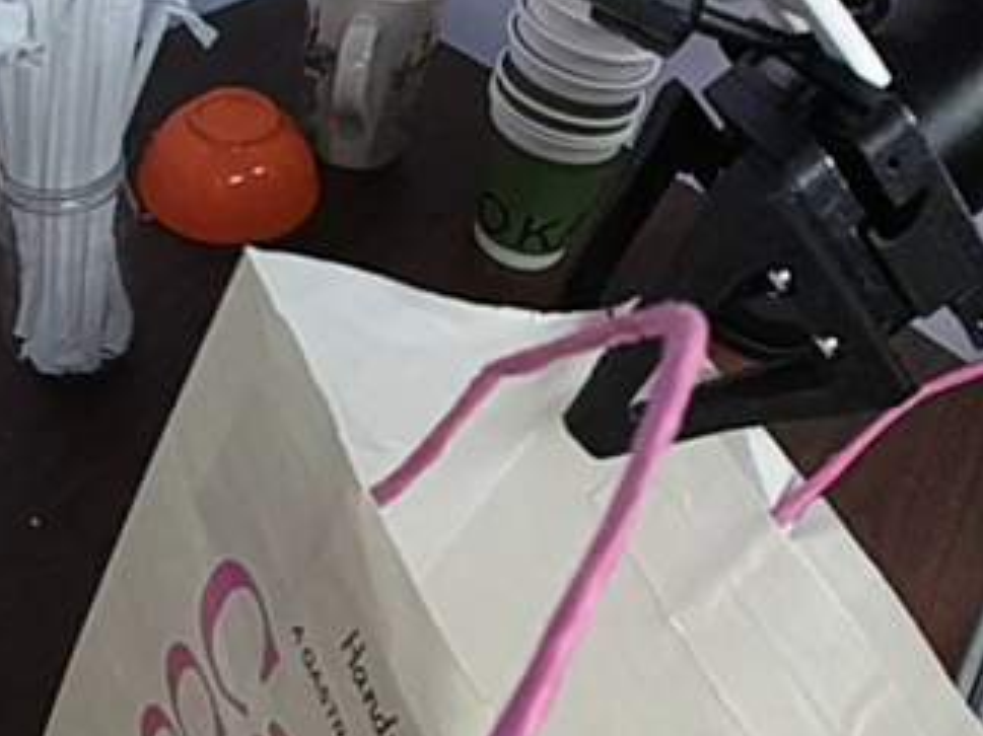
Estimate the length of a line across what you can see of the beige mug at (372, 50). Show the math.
Physical size ≈ 7.8 cm
Opposite edges: (305, 47), (430, 53)
Size in pixels = sqrt((430 - 305)^2 + (53 - 47)^2) = 125 px
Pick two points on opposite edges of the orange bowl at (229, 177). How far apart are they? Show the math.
Physical size ≈ 9.8 cm
Opposite edges: (229, 89), (229, 244)
Size in pixels = 244 - 89 = 155 px
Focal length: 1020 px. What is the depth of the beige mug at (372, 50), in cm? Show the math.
Distance from the camera = focal length * physical size / size in pixels = 1020 * 7.8 / 125 = 63.6 cm
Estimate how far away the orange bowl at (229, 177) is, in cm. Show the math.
Distance from the camera = focal length * physical size / size in pixels = 1020 * 9.8 / 155 = 64.5 cm
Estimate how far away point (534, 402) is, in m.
0.226
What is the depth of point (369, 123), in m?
0.657
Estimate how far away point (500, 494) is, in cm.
22.2
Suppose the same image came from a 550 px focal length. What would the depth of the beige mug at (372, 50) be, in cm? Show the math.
Distance from the camera = focal length * physical size / size in pixels = 550 * 7.8 / 125 = 34.3 cm
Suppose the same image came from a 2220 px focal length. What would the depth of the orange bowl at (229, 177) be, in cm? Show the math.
Distance from the camera = focal length * physical size / size in pixels = 2220 * 9.8 / 155 = 140.4 cm
